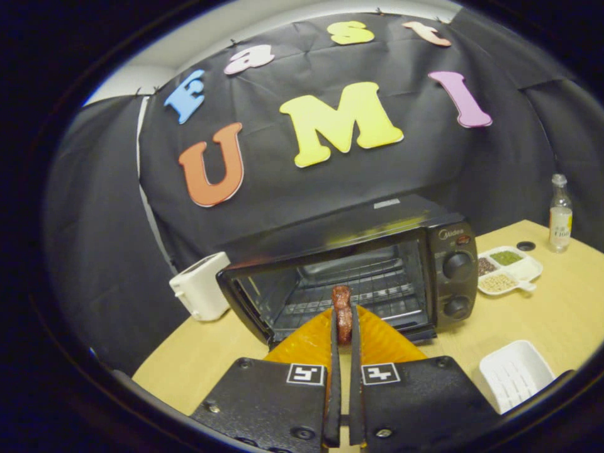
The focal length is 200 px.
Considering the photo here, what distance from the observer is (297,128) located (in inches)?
22.75

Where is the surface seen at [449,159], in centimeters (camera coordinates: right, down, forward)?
(42.4, -23.9, 45.2)

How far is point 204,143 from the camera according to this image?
65.6 cm

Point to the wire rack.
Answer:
(387, 294)

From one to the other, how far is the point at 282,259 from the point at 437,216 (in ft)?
0.614

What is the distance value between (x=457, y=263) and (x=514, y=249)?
0.309 meters

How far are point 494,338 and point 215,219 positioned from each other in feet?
2.717

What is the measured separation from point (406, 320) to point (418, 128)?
58.9 centimetres

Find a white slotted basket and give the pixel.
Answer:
(516, 374)

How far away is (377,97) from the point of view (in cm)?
49.0

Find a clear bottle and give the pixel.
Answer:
(560, 213)

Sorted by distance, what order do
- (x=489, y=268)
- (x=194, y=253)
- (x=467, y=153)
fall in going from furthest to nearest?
(x=194, y=253)
(x=467, y=153)
(x=489, y=268)

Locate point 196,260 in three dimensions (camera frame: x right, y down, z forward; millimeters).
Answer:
(-459, 156, 768)

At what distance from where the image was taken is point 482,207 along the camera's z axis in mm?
447

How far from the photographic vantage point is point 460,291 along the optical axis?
167mm

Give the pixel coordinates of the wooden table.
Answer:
[566, 315]

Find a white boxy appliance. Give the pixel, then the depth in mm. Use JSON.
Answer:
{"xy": [199, 292], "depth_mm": 456}

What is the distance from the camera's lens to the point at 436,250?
6.73 inches

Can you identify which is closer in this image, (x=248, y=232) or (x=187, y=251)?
(x=248, y=232)

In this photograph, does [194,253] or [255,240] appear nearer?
[255,240]

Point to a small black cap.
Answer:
[526, 246]

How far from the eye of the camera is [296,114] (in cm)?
57.0

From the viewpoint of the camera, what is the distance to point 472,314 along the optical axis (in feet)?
0.650
